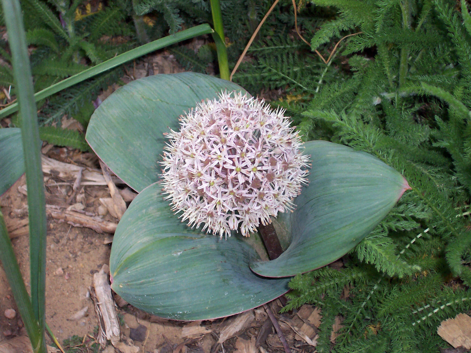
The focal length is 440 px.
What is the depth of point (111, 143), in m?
0.279
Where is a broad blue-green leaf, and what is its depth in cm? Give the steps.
Location: (183, 266)
Edges: (115, 237), (266, 301)
Size in the image = √((266 − 115)² + (301 − 237)²) = 164 px
Actual size ≈ 9.1 cm
Depth = focal length × actual size ÷ size in the image = 440 × 9.1 ÷ 164 = 24.4 cm
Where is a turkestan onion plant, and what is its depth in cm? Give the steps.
Location: (225, 195)
Edges: (91, 145), (376, 223)
Size in the image = √((376 − 91)² + (223 − 145)²) = 295 px
Actual size ≈ 16.4 cm
Depth = focal length × actual size ÷ size in the image = 440 × 16.4 ÷ 295 = 24.5 cm
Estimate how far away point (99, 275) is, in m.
0.326
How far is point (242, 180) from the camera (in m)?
0.228
